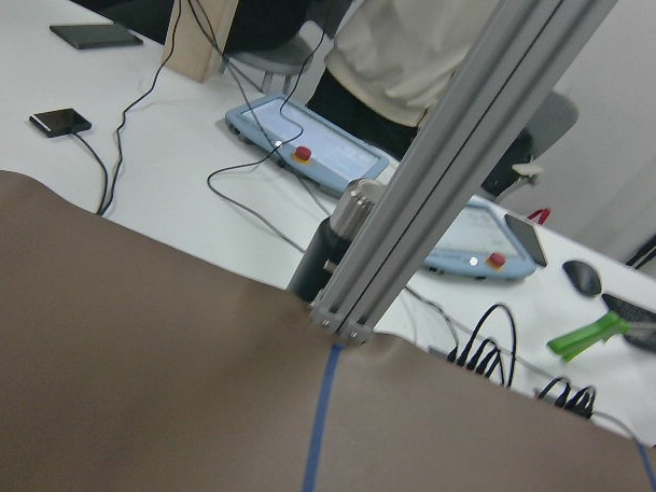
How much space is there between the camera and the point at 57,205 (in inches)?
19.96

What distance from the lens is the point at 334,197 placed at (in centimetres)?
94.4

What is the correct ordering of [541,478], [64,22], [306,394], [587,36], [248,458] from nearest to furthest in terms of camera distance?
[587,36], [248,458], [306,394], [541,478], [64,22]

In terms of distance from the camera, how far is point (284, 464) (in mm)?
404

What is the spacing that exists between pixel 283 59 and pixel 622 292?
1.100 meters

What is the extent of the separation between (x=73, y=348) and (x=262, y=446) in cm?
17.2

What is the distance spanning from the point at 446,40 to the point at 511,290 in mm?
639

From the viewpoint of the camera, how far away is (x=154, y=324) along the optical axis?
0.450m

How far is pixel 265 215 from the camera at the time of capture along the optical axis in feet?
2.677

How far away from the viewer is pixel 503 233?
1058 millimetres

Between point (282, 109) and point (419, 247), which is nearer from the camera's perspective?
point (419, 247)

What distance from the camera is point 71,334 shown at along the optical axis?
1.350ft

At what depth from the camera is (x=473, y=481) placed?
1.527ft

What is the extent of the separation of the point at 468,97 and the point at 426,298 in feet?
1.628

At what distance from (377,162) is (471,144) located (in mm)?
681

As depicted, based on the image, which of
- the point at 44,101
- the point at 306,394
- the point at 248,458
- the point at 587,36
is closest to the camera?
the point at 587,36

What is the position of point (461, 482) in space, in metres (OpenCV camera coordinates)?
(0.124, 0.220, 0.459)

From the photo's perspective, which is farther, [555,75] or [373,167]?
[373,167]

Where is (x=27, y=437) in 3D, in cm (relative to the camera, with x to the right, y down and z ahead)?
(-20.8, 13.3, 34.4)

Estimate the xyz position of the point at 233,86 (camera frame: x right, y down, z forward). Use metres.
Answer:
(-0.211, -0.355, 1.118)

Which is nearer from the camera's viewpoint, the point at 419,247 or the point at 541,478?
the point at 419,247

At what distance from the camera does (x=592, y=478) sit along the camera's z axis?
0.530m

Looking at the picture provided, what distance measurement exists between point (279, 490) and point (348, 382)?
0.131 metres
